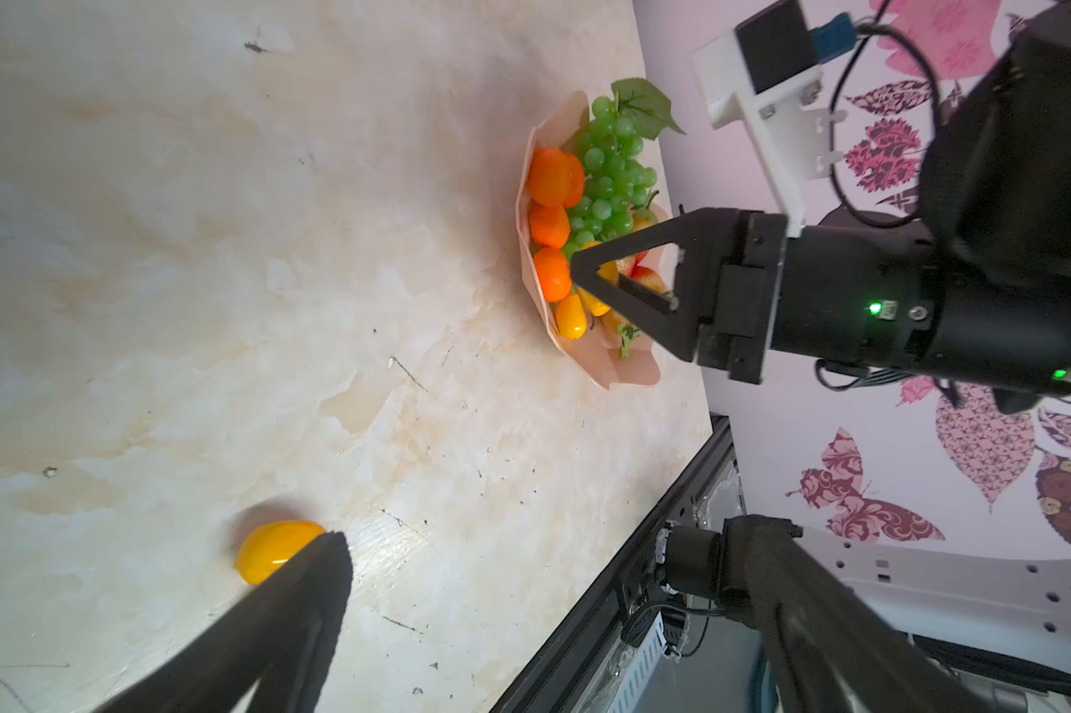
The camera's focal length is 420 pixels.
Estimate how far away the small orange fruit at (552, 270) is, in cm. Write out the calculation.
True size: about 4.3 cm
Edge pixels: (546, 247), (561, 299)
Size in the image = sqrt((561 - 546)^2 + (299 - 247)^2) = 54 px
Depth = focal length * true size / size in the image = 420 * 4.3 / 54 = 33.4 cm
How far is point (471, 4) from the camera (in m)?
0.372
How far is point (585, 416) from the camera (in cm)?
42.2
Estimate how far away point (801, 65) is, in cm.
17.8
